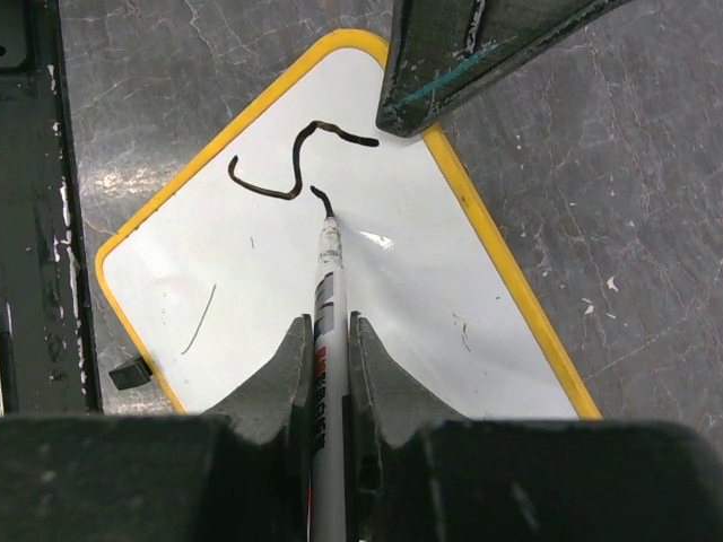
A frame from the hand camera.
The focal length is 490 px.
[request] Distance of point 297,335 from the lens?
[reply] roughly 123 mm
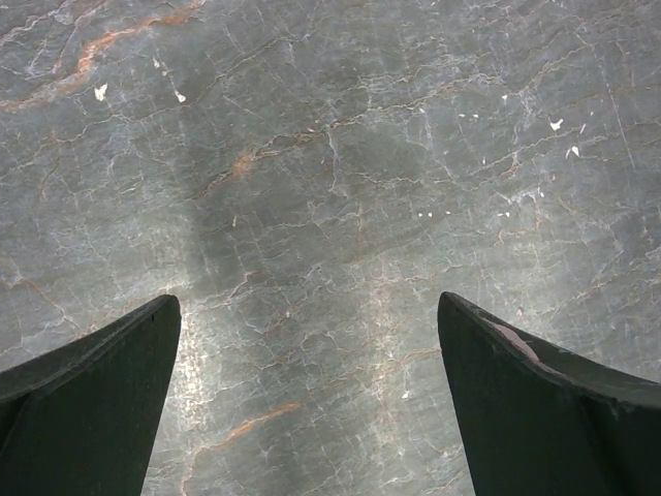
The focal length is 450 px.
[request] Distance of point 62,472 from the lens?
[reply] roughly 78 mm
